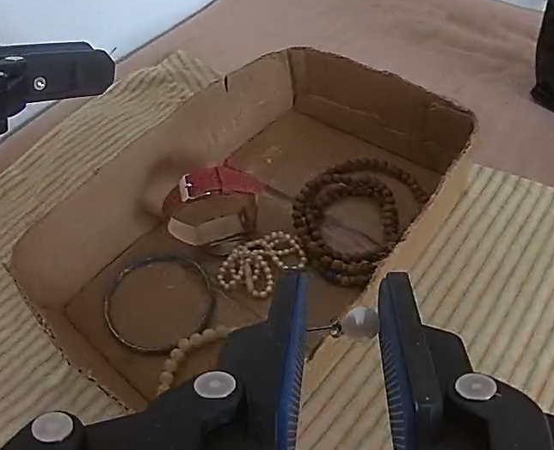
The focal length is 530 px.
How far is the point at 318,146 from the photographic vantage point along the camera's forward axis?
39.2cm

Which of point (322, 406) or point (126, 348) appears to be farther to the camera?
point (126, 348)

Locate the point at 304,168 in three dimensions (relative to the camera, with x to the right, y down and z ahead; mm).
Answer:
(20, -40, 377)

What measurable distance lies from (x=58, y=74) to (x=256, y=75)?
0.22 metres

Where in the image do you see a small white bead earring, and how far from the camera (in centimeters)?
(362, 325), 12.5 centimeters

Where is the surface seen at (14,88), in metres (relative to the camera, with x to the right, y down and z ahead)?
(-0.086, -0.041, 0.151)

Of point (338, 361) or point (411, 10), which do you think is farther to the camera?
point (411, 10)

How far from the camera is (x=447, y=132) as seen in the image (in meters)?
0.33

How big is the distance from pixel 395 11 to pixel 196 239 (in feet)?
1.19

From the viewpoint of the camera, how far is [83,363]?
0.24 metres

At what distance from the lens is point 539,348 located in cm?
26.6

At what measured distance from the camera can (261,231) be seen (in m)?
0.35

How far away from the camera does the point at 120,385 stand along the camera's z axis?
0.866 ft

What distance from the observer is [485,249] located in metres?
0.32

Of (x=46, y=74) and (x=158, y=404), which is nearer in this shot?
(x=158, y=404)

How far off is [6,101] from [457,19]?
49.3 cm

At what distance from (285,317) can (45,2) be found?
478 mm

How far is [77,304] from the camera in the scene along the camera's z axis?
0.33 m
